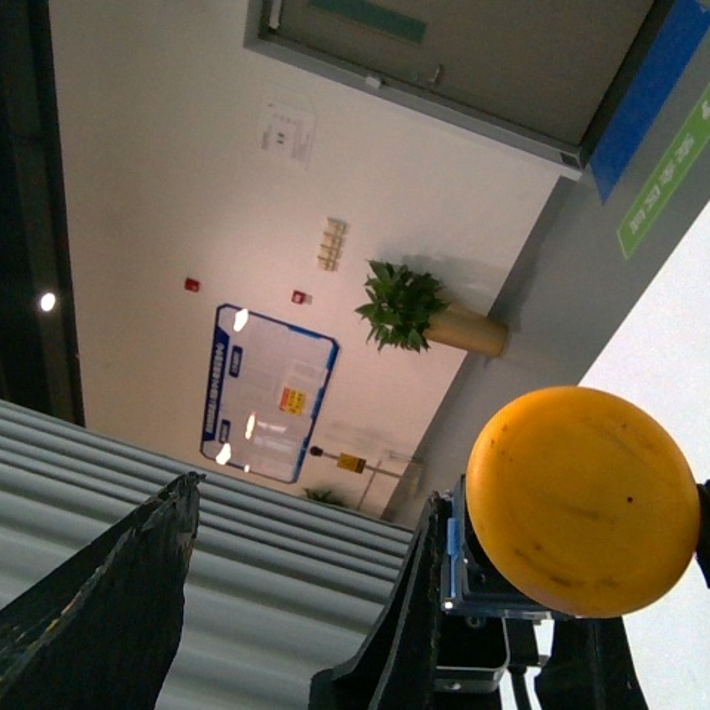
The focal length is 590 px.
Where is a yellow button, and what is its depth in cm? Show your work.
Pixel: (586, 502)
Edge pixels: (466, 502), (698, 502)
Size in the image = 698 - 466 = 232 px
Real size ≈ 3.6 cm
Depth = focal length * real size / size in the image = 590 * 3.6 / 232 = 9.2 cm
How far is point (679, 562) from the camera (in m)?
0.088
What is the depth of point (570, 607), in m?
0.088
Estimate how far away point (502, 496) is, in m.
0.090
